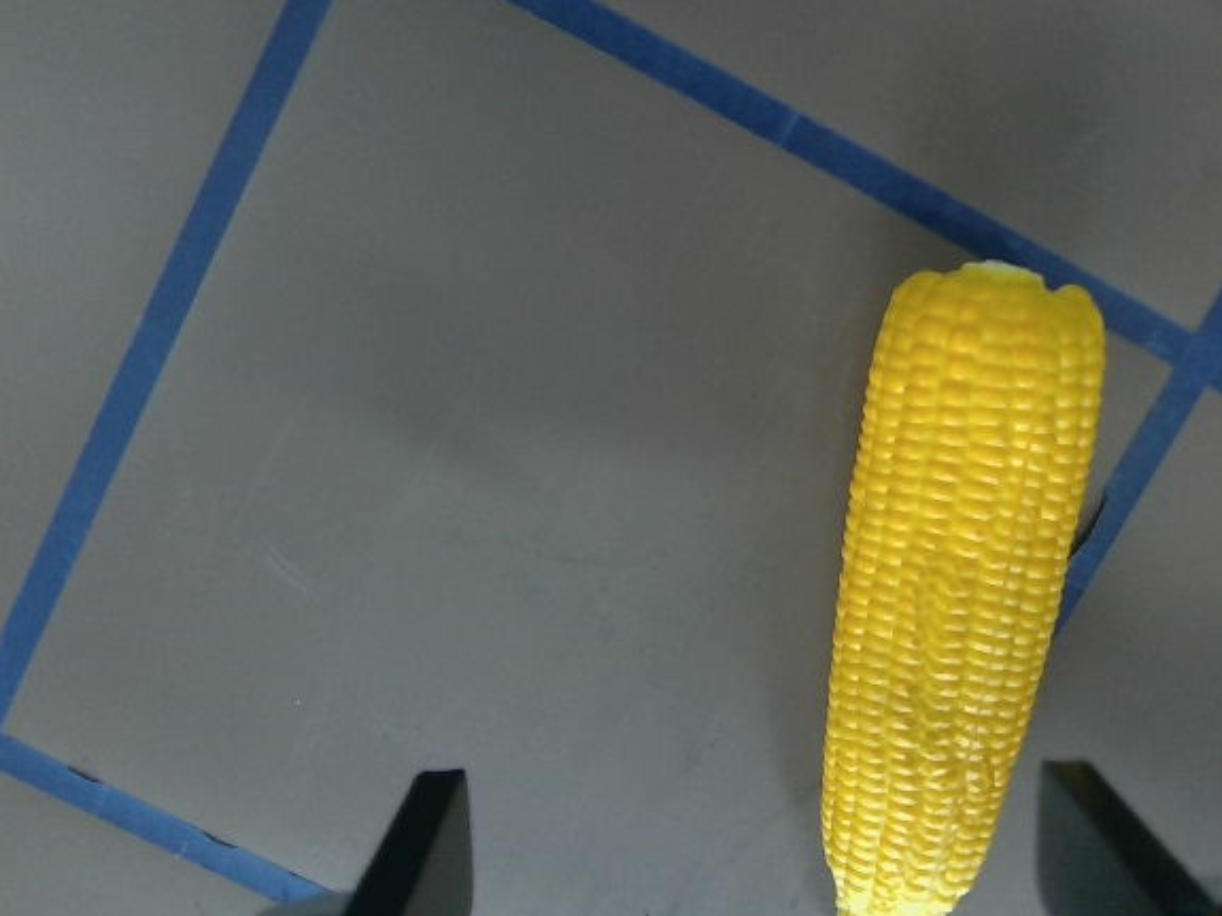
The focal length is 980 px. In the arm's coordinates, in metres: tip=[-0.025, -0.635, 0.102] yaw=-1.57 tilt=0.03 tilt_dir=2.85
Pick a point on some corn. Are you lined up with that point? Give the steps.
Corn: pixel (987, 368)
Going straight down, the gripper lands at: (719, 607)
Gap right in the picture ≈ 0.055 m
Gap up in the picture ≈ 0.066 m
Picture right, in the arm's axes = (cos(yaw), sin(yaw)) = (cos(-1.57), sin(-1.57)) = (0.001, -1.000)
Picture up, in the arm's axes = (-sin(yaw), cos(yaw)) = (1.000, 0.001)
Move = gap right × picture right + gap up × picture up = 0.055 × (0.001, -1.000) + 0.066 × (1.000, 0.001) = (0.066, -0.055) m
Target = tip + move = (-0.025, -0.635) + (0.066, -0.055) = (0.041, -0.690) m
Distance to move = √(0.066² + (-0.055)²) = 0.086 m
Lined up (within 0.02 m)? 0.086 ≥ 0.02, so no
